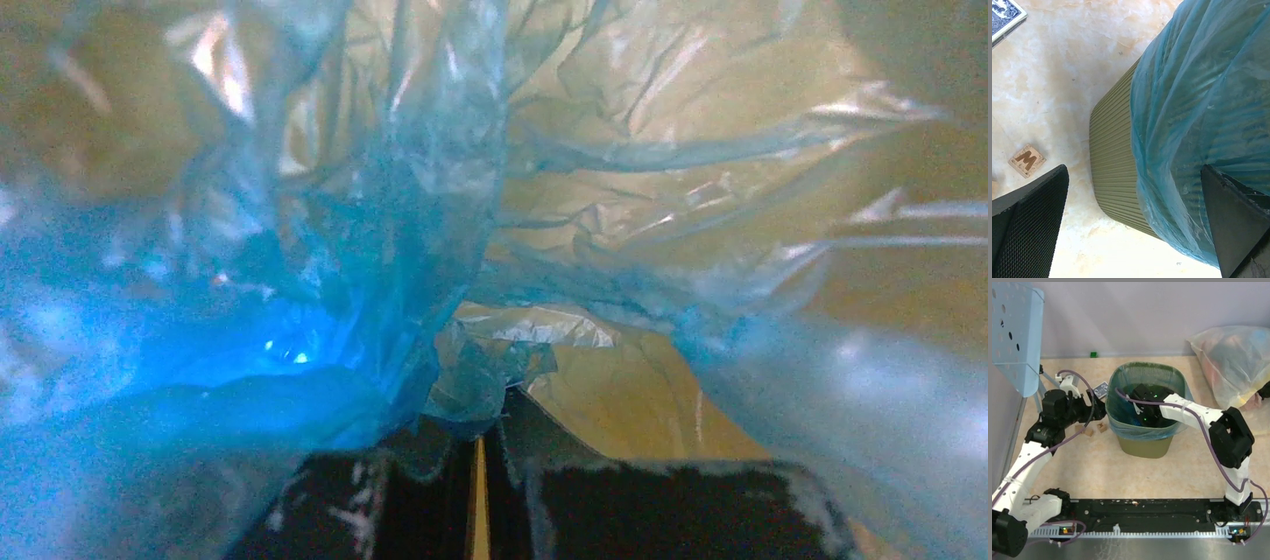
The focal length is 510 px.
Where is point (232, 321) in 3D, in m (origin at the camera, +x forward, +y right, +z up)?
(0.147, -0.077, -0.011)

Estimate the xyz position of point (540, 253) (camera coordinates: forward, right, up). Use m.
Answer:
(0.147, 0.013, 0.009)

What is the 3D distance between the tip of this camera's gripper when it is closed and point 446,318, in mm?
15

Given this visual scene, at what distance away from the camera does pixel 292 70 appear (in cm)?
14.4

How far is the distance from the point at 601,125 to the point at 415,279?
0.070m

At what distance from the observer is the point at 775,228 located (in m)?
0.153

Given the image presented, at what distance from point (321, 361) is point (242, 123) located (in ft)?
0.239

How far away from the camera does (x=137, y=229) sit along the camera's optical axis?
14.7 cm

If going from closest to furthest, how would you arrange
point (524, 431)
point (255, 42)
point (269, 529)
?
point (269, 529), point (524, 431), point (255, 42)

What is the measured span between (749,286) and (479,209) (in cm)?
8.6

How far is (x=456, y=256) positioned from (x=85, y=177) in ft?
0.368

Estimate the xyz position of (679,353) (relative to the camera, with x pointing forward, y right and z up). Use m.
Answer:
(0.162, 0.059, -0.022)

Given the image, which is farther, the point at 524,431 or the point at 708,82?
the point at 708,82

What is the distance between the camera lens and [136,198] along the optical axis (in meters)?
0.148

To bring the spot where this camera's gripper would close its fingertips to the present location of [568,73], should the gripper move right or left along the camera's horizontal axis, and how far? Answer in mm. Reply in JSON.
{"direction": "right", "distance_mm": 26}

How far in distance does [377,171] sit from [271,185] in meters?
0.032

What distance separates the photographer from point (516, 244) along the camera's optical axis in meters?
0.148

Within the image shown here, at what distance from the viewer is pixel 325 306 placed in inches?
5.79

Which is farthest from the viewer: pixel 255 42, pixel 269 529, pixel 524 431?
pixel 255 42

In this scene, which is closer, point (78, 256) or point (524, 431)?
point (524, 431)

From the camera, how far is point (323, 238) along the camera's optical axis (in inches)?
5.76

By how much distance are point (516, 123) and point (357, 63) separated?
0.159 feet

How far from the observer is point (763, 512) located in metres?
0.031

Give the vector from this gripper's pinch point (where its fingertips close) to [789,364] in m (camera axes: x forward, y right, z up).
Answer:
(0.010, 0.098, -0.005)

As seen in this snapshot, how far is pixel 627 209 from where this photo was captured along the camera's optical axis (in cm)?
15.0
